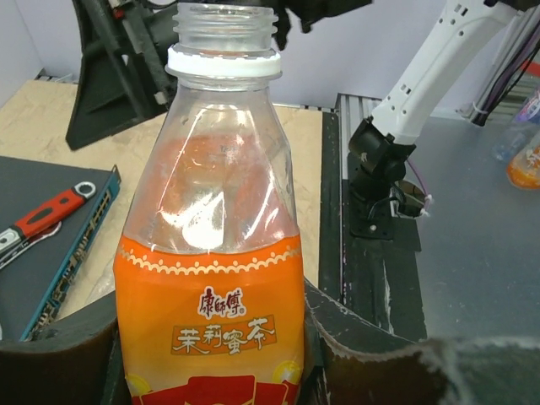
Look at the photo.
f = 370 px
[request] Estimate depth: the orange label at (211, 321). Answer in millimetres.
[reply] 76
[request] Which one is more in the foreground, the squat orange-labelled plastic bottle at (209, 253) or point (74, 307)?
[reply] squat orange-labelled plastic bottle at (209, 253)
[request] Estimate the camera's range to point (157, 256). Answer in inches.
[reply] 3.1
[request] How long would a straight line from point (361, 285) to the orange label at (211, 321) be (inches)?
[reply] 20.0
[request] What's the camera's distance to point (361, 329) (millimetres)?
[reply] 85
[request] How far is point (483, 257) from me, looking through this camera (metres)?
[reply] 0.600
